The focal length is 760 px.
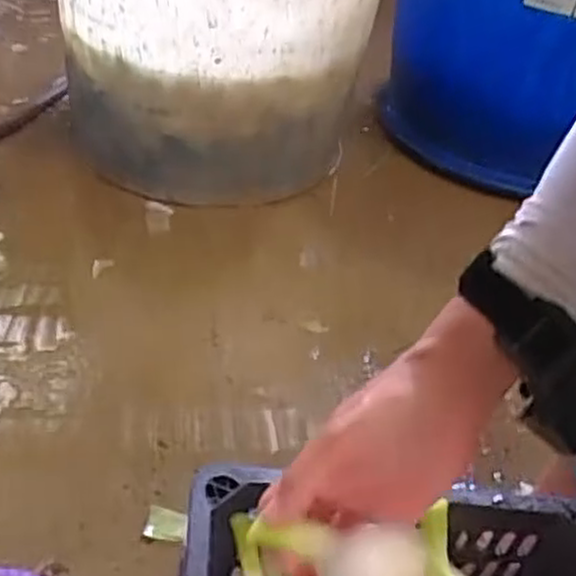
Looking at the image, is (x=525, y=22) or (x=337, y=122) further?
(x=337, y=122)

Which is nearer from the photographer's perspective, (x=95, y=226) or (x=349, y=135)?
(x=95, y=226)

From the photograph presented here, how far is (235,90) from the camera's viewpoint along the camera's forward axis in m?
1.15

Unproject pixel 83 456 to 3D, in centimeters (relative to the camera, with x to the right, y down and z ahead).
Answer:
(-26.1, 21.4, 98.1)

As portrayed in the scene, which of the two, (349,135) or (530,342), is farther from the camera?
(349,135)

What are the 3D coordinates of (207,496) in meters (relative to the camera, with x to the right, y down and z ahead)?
(-0.054, 0.138, 0.516)

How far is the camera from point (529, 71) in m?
1.29

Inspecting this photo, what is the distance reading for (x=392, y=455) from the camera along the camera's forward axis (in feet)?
1.28

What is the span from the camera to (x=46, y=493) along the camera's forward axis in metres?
0.95

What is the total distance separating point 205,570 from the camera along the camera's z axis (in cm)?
48.0

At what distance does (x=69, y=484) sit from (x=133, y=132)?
0.57 m

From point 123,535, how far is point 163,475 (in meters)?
0.09

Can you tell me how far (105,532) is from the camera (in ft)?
2.74

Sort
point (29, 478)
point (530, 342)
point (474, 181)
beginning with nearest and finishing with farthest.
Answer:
1. point (530, 342)
2. point (29, 478)
3. point (474, 181)

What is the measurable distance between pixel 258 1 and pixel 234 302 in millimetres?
432

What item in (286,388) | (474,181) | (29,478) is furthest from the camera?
(474,181)

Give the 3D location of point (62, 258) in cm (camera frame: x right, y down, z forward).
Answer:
(-34.5, -4.5, 115.2)

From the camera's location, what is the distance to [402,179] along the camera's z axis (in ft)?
4.60

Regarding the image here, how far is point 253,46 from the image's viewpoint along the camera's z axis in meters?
1.09

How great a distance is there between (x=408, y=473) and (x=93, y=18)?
0.96m

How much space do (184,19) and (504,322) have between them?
84.3cm

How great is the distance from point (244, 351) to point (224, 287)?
4.53 inches

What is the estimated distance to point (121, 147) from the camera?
1.26 m
